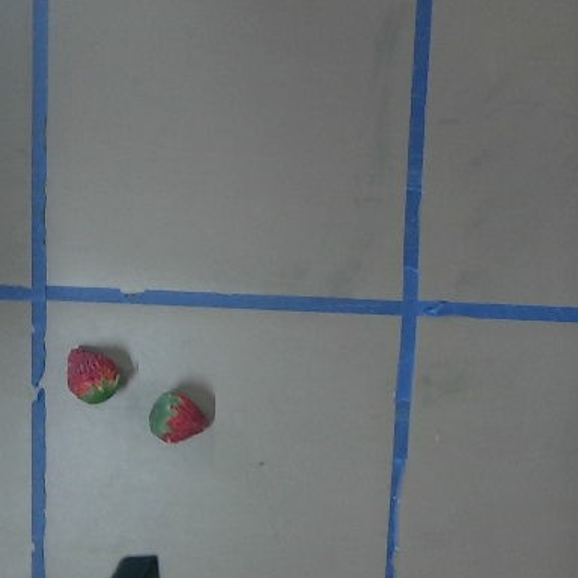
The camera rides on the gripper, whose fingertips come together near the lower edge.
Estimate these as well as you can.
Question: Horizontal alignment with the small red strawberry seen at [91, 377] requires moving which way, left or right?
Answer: Left.

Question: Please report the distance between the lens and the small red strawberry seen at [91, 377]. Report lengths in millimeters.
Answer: 441 millimeters.

